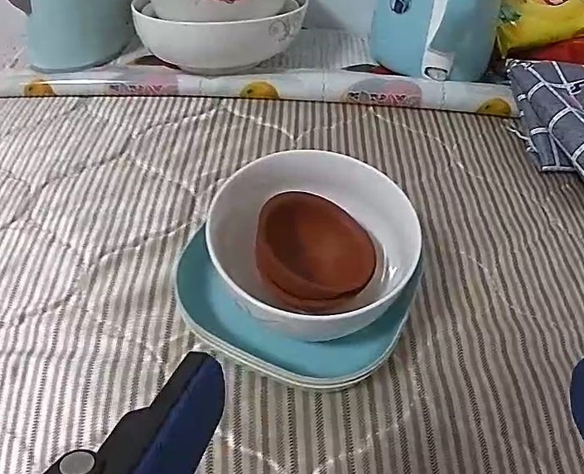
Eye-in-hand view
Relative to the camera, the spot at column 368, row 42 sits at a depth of 22 inches.
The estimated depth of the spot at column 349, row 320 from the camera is 10 inches.
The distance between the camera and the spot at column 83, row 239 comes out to 15 inches.
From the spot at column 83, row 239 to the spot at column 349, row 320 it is 9 inches.
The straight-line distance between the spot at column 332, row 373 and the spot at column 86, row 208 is 10 inches.
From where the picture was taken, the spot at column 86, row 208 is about 16 inches away.
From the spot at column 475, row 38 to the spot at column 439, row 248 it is 10 inches.
